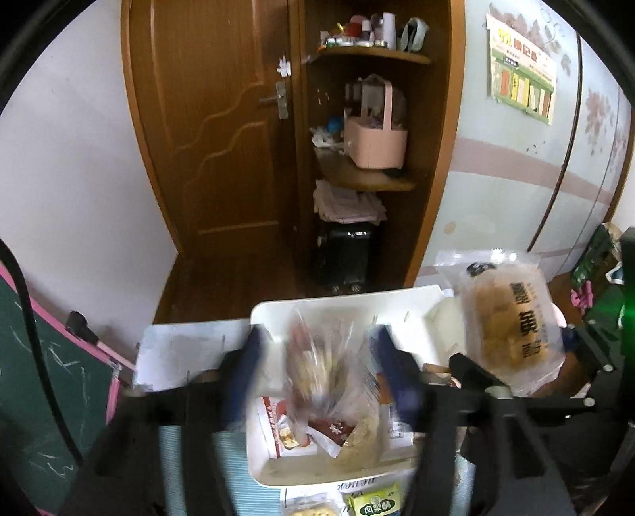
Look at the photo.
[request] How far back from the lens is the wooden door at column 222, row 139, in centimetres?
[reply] 102.2
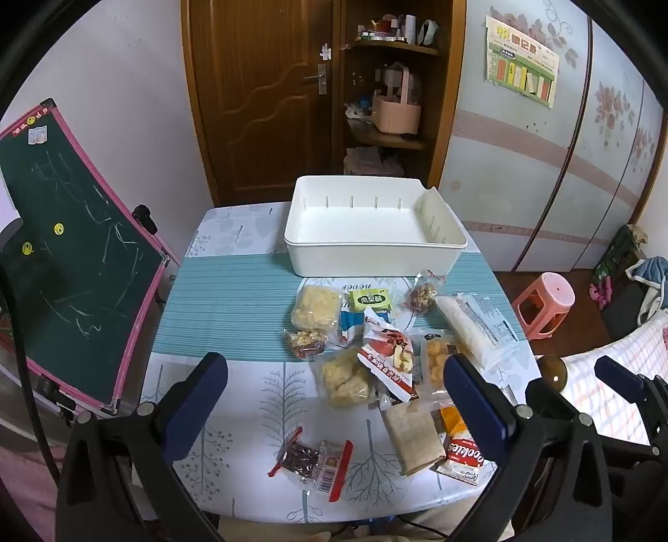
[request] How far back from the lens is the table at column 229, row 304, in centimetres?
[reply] 41.3
